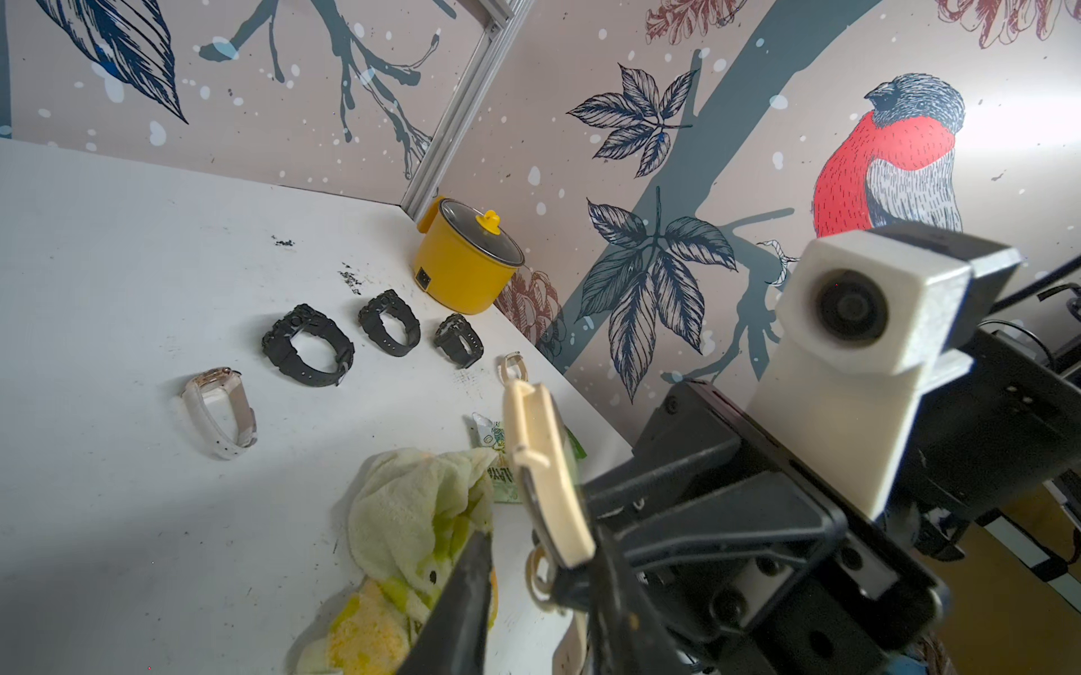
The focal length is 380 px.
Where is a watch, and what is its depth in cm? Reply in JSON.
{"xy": [306, 319], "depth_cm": 37.8}
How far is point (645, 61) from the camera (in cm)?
64.1
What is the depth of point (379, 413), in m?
0.41
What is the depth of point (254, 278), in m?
0.44
